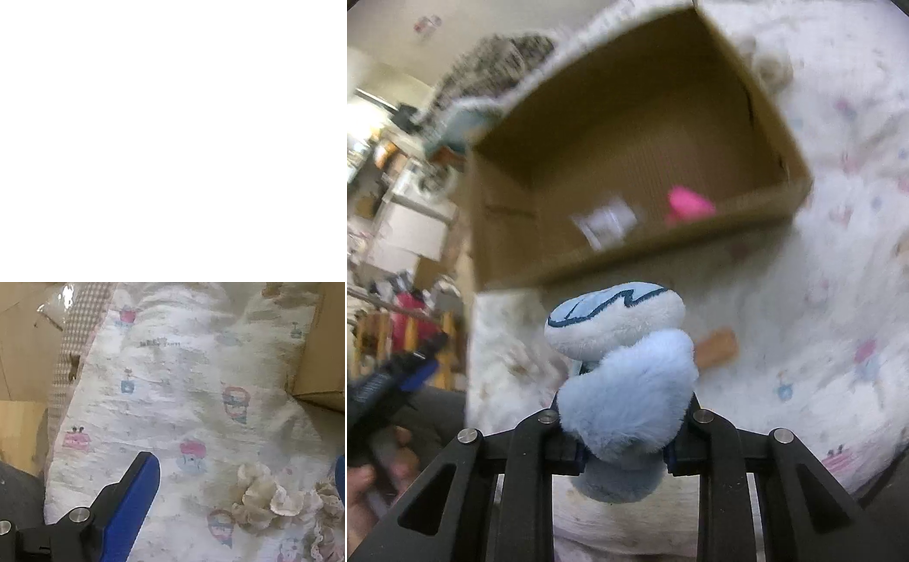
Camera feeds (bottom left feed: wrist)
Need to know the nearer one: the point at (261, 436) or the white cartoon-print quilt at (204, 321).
the point at (261, 436)
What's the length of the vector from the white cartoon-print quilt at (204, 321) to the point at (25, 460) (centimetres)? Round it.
48 cm
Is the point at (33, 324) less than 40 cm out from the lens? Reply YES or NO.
NO
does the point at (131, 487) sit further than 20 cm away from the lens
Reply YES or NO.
NO
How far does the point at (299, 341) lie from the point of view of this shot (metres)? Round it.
0.24 m
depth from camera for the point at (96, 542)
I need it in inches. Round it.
3 in
